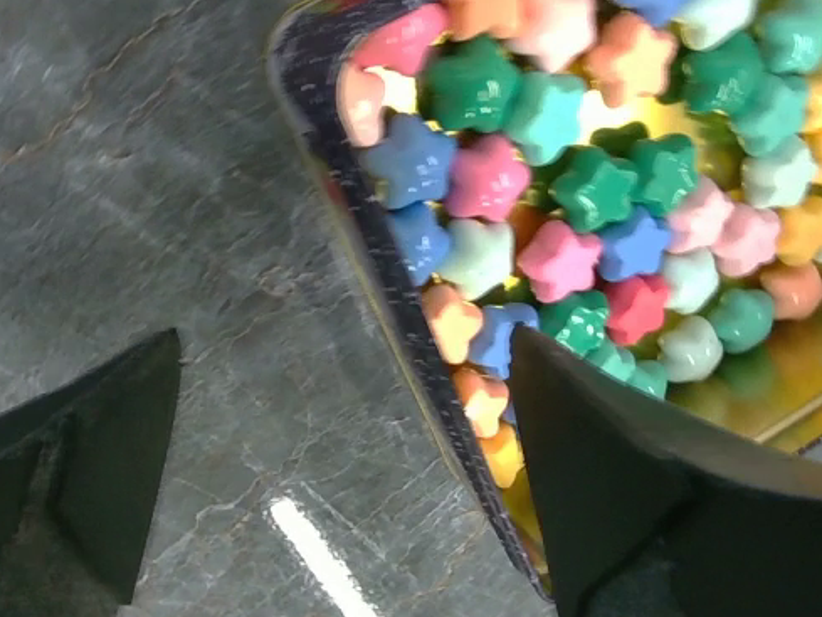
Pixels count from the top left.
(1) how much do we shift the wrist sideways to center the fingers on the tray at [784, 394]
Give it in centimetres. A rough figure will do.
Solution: 14 cm right.
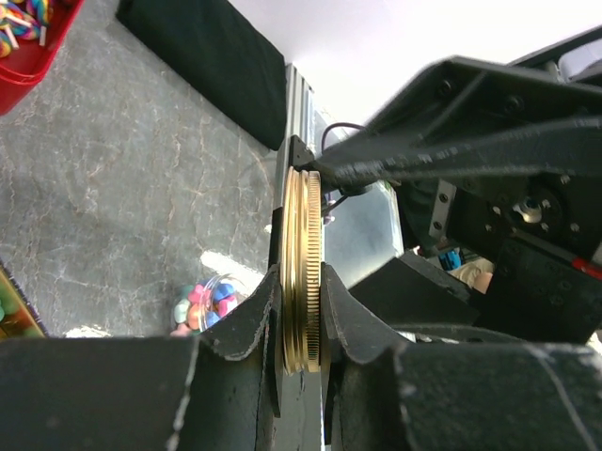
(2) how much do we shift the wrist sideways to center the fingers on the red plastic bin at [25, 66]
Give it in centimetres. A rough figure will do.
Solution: 23 cm left.
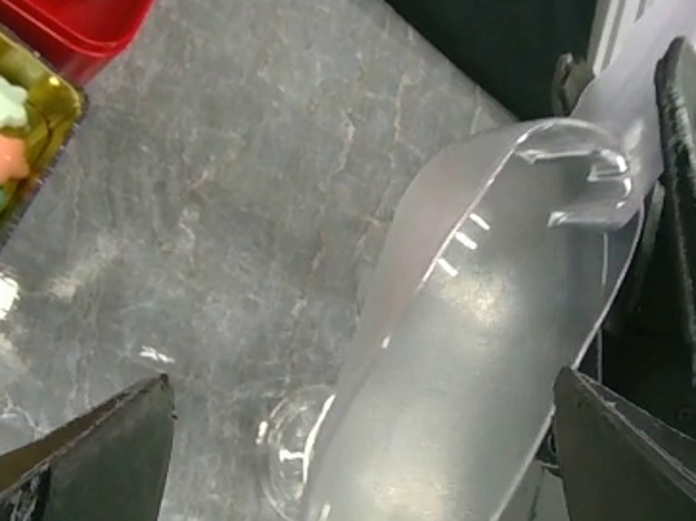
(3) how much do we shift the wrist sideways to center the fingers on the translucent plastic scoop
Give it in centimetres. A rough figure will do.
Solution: 4 cm right.
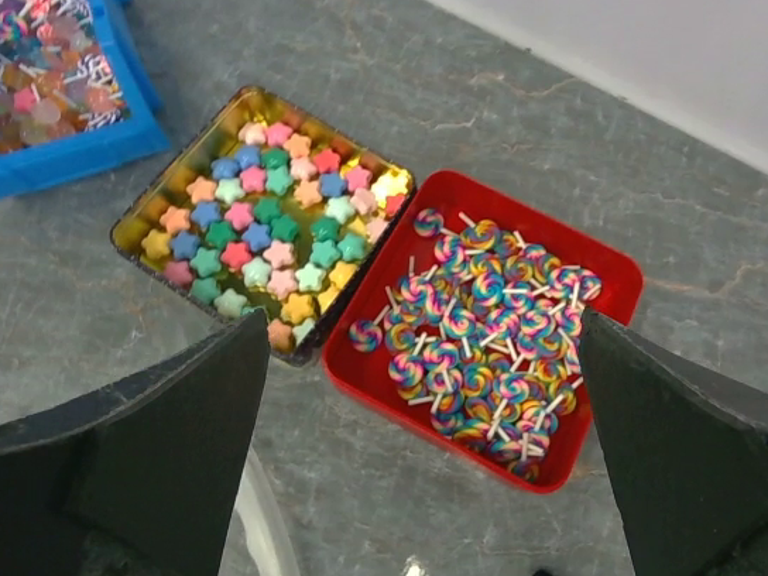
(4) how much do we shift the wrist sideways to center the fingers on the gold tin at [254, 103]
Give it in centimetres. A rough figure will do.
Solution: 14 cm left.
